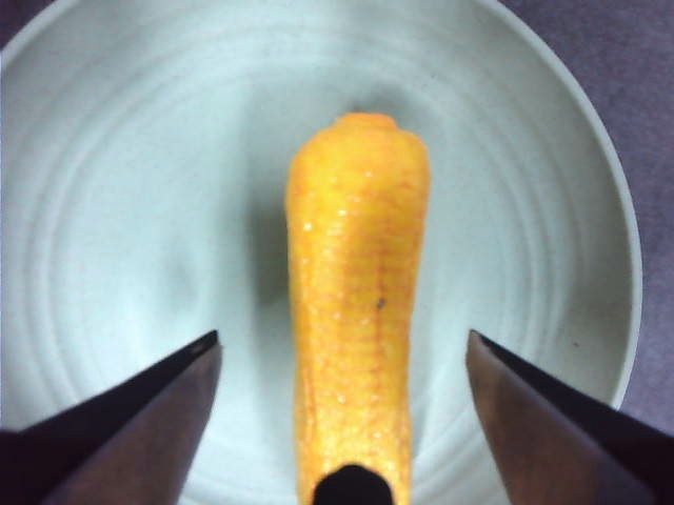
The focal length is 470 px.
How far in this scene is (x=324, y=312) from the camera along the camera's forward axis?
0.13 meters

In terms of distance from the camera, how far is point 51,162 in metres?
0.14

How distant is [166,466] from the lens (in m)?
0.09

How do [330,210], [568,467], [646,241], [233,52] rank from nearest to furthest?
[568,467]
[330,210]
[233,52]
[646,241]

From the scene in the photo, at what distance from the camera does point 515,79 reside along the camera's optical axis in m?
0.14

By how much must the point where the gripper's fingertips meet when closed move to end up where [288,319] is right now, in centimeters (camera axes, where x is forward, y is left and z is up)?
(2.8, 1.9, 0.3)

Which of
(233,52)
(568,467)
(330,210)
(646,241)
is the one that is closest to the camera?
(568,467)

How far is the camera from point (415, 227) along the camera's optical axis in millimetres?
127

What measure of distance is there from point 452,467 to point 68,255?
0.484ft

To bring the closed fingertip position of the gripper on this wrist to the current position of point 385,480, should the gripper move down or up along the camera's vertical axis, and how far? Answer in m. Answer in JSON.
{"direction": "down", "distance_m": 0.038}

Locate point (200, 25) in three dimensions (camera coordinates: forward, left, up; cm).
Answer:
(13.8, 4.2, 6.5)

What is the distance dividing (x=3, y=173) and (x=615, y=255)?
182 mm

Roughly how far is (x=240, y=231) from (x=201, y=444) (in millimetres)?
71

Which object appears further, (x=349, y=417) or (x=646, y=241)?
(x=646, y=241)

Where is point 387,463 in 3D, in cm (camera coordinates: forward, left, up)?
(13.3, -1.2, -5.9)

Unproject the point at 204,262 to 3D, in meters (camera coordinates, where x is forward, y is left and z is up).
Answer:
(0.157, 0.046, -0.004)

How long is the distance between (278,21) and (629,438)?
0.13 metres

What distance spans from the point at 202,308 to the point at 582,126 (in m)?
0.13

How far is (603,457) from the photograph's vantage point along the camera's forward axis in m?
0.07

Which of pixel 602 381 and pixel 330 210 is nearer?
pixel 330 210

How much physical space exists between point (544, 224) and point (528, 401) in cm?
8.0

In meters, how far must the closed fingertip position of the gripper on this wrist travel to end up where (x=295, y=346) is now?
0.01

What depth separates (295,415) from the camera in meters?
0.14

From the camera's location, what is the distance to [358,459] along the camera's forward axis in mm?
132

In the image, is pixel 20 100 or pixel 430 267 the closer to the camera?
pixel 20 100

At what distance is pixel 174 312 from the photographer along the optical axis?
15.8 centimetres

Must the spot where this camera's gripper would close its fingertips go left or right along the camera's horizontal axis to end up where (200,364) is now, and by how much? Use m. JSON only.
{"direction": "left", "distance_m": 0.032}
